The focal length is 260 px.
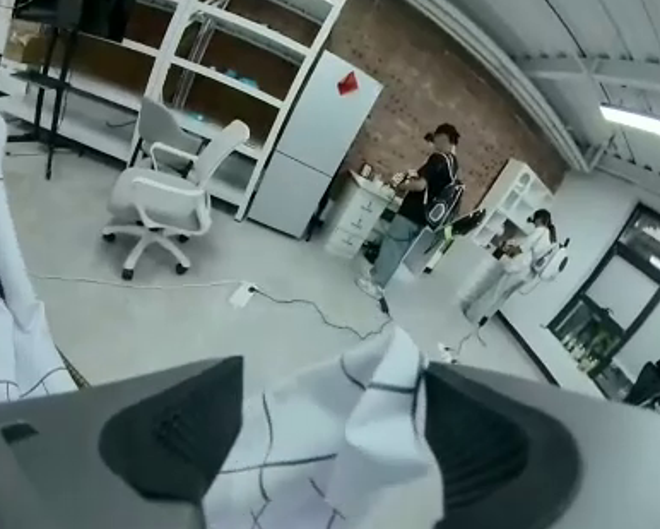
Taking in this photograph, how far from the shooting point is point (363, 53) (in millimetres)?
1927

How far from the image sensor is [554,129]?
86.99 inches

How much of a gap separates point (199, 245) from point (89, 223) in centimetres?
69.1

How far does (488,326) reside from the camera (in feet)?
9.879

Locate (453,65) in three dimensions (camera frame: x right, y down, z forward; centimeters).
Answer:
(127.5, -199.6, 204.0)

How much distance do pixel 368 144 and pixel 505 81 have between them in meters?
1.703

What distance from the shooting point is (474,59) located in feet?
6.570

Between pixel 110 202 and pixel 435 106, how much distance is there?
111.20 inches

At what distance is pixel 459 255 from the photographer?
3.118 meters

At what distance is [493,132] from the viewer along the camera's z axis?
2484mm

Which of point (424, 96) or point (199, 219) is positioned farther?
point (424, 96)

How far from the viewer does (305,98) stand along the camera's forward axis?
163.5 centimetres

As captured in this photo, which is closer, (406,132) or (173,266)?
(173,266)

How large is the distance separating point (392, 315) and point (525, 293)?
227.9 cm

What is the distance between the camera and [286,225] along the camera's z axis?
2.205 meters

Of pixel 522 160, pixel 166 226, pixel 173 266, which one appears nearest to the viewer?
pixel 166 226

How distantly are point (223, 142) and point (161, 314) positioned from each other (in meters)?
0.858

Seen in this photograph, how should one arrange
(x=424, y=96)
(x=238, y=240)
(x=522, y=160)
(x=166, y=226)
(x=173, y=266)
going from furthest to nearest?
(x=522, y=160) > (x=424, y=96) > (x=238, y=240) > (x=173, y=266) > (x=166, y=226)

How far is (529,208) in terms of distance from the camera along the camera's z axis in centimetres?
282.9

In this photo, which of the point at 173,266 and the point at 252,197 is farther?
the point at 252,197

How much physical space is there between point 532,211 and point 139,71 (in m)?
4.728

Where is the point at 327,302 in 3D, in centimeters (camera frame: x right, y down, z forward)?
(-1.9, 26.6, 181.8)

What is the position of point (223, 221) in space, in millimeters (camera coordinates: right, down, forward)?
(-851, -332, 1948)
